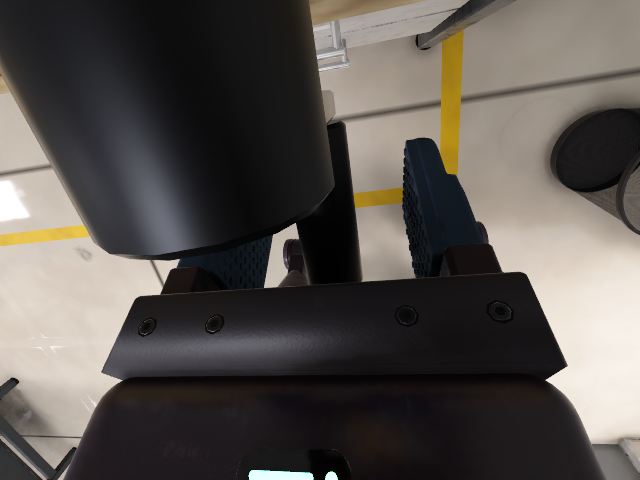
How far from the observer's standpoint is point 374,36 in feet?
1.669

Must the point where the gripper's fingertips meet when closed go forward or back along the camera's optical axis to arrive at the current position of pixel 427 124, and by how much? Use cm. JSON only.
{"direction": "forward", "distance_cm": 69.9}

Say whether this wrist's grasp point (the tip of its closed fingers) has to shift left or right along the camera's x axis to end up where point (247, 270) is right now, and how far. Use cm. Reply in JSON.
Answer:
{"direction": "left", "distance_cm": 3.1}

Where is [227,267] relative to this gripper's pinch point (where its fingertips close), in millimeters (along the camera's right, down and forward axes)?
(-35, 32, -32)

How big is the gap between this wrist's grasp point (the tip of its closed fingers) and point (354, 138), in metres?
0.794

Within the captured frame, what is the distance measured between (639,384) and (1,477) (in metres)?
3.054

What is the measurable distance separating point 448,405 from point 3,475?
2.614 metres

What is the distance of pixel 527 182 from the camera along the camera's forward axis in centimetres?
86.8

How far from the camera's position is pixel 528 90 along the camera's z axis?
0.765 m

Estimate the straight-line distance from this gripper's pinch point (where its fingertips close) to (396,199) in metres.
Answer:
0.847

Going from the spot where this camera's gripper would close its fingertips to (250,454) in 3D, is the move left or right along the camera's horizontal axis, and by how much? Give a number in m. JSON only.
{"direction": "left", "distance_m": 0.016}

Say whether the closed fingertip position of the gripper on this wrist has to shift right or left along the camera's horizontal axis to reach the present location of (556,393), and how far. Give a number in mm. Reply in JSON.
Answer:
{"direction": "right", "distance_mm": 35}

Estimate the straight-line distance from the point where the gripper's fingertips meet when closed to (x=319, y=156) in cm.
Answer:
10.3

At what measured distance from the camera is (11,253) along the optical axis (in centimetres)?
122.9

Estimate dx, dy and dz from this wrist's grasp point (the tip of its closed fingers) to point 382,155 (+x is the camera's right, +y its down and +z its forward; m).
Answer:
(0.181, -0.228, 0.751)

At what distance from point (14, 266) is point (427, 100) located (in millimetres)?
1723

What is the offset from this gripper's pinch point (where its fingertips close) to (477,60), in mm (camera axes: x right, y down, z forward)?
(393, -430, 620)

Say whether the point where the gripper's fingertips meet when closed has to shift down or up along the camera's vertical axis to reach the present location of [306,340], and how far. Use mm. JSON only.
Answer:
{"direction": "down", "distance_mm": 44}

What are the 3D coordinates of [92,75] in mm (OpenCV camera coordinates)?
(-14, -10, 18)

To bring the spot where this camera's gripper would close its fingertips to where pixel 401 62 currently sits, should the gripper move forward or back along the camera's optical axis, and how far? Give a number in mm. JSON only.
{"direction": "forward", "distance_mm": 640}
